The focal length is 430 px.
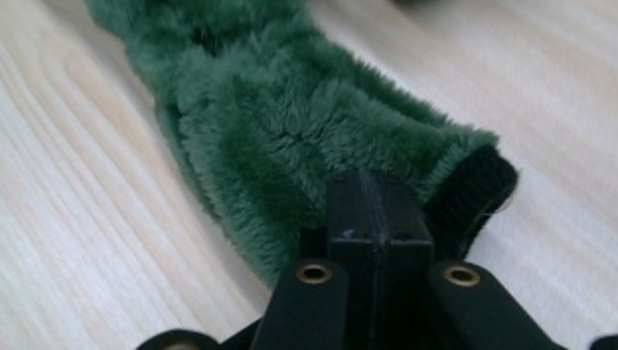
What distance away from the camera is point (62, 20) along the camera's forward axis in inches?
5.96

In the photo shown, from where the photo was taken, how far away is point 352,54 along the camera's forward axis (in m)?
0.131

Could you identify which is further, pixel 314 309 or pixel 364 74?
pixel 364 74

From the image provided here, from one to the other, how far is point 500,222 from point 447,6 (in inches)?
2.98

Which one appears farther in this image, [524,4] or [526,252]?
[524,4]

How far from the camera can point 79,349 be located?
0.110 metres

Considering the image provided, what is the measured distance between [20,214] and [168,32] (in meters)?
0.068

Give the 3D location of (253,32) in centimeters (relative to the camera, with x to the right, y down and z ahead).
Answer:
(-1.6, -4.1, 12.3)

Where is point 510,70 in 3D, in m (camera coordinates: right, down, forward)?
(0.064, -0.033, 0.133)

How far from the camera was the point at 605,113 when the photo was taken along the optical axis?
0.412 feet

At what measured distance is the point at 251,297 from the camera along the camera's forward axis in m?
0.102

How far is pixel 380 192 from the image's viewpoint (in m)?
0.089

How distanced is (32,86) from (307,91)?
0.096 meters

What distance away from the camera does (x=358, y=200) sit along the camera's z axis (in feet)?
0.282

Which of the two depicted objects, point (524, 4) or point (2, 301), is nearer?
point (2, 301)

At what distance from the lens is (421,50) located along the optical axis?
0.138m

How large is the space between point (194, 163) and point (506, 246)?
0.085 meters

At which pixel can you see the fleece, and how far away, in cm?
(265,101), 10.9 cm
